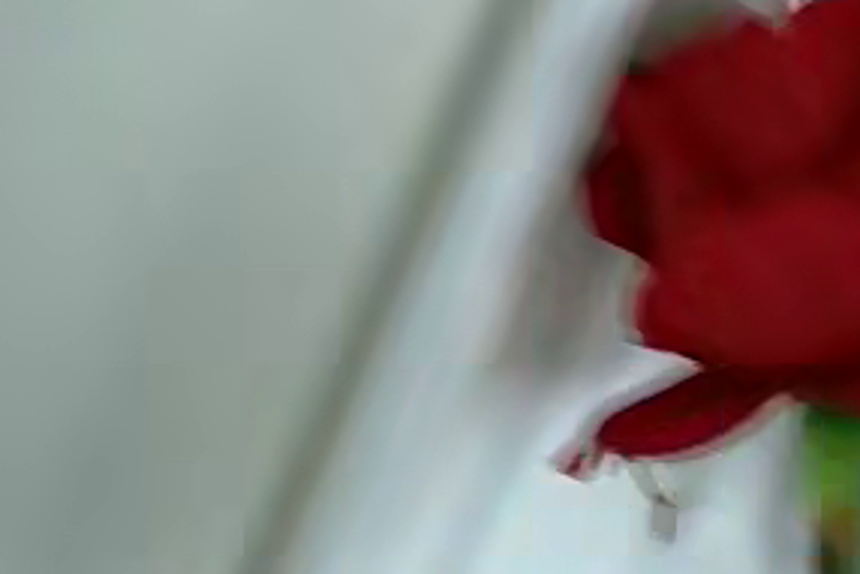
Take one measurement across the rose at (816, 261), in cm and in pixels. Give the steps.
True size: about 7.4 cm
Endpoints: (775, 22), (843, 410)
Size in the image = sqrt((843 - 775)^2 + (410 - 22)^2) = 394 px
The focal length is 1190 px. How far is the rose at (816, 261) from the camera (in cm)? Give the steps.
Depth = focal length * true size / size in the image = 1190 * 7.4 / 394 = 22.4 cm
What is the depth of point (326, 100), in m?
0.252
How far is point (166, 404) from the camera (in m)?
0.264
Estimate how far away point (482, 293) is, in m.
0.259
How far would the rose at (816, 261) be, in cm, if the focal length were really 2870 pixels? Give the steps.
Depth = focal length * true size / size in the image = 2870 * 7.4 / 394 = 53.9 cm
